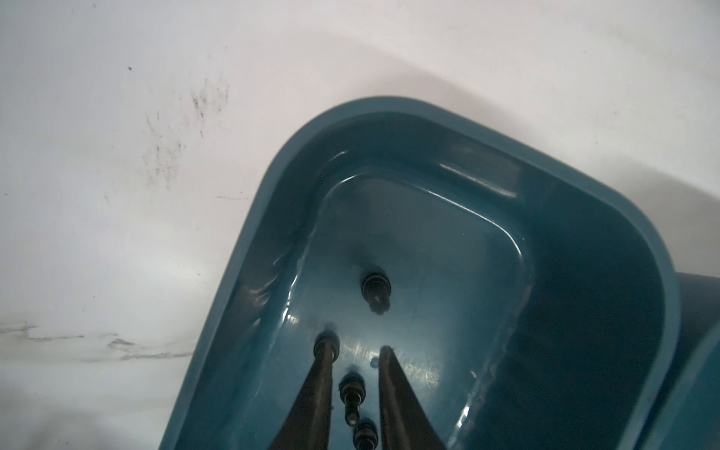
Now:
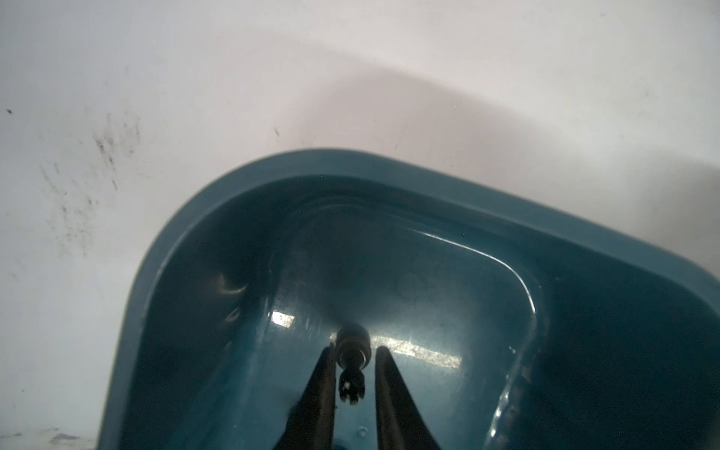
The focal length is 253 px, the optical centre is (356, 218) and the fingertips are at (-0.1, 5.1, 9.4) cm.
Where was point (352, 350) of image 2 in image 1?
[376, 283]
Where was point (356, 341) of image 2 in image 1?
[378, 278]
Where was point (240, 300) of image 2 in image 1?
[288, 249]
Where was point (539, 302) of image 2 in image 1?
[529, 266]
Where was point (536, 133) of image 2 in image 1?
[532, 132]
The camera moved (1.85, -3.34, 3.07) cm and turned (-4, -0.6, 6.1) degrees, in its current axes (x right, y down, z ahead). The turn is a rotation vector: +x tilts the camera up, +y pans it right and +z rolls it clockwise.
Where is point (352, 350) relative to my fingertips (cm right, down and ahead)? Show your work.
Same point in image 1: (376, 283)
Lens distortion: small
Without the rotation = (376, 283) rotated by (4, 0.6, -6.1) degrees = (384, 262)
Disparity in y = 262 - 350 = -88 px
Pixels from centre = 262 - 218 = 44 px
Depth = (focal length × move down - pixels from centre × move ahead) / disparity = (253 × (-3.34) - 44 × 3.07) / (-88) = (-845.02 - 135.08) / (-88) = -980.1 / (-88) = 11.1 cm
Right of the camera ≈ -0.2 cm
Down from the camera ≈ 5.4 cm
From the fingertips = (right, down, depth) - fingertips = (-0.2, 5.4, 11.1) - (-0.1, 5.1, 9.4) = (-0.1, 0.3, 1.7) cm
Between the fingers? maybe
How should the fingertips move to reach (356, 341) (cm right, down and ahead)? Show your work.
Same point in image 1: (378, 278)
Lens distortion: small
Without the rotation = (378, 278) rotated by (4, 0.6, -6.1) degrees = (386, 257)
Disparity in y = 257 - 341 = -84 px
Pixels from centre = 257 - 218 = 39 px
Depth = (focal length × move down - pixels from centre × move ahead) / disparity = (253 × (-3.34) - 39 × 3.07) / (-84) = (-845.02 - 119.73) / (-84) = -964.75 / (-84) = 11.5 cm
Right of the camera ≈ 0.0 cm
Down from the camera ≈ 5.2 cm
From the fingertips = (right, down, depth) - fingertips = (0.0, 5.2, 11.5) - (-0.1, 5.1, 9.4) = (0.1, 0.1, 2.1) cm
Between the fingers? no
